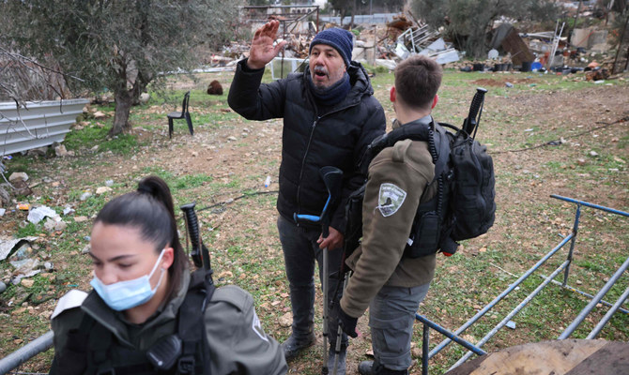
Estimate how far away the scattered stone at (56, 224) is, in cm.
510.9
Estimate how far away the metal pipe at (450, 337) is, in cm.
192.3
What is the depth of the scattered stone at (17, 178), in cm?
633.2
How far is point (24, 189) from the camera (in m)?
6.004
